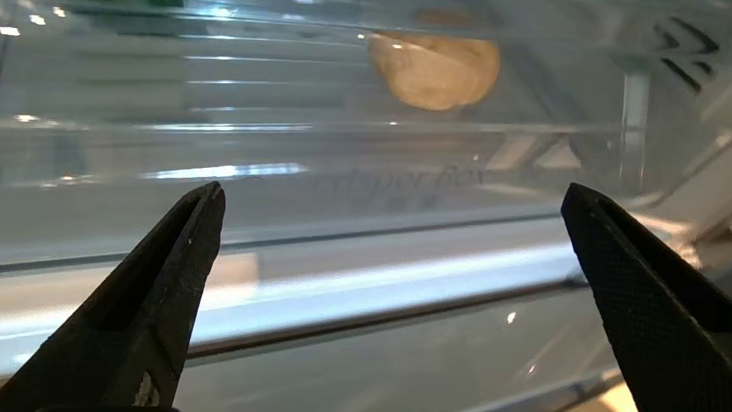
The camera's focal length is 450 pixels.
(1) Say the depth of the spot at column 314, row 331. [cm] A rough figure will do.
Solution: 26 cm
(2) Measure the spot at column 502, row 363 to the spot at column 42, row 261, straight line. [cm] A rough figure will do.
Solution: 26 cm
(3) For this image, is the camera closer to the spot at column 42, row 261 or not, when compared with the spot at column 502, row 363? Reply YES or NO.
Solution: YES
(4) From the camera's viewpoint, is the spot at column 714, row 227 closer in than the spot at column 12, row 269? Reply YES or NO.
Solution: NO
(5) checking depth order, the spot at column 211, row 407 or the spot at column 370, row 353 nearer the camera?
Solution: the spot at column 211, row 407
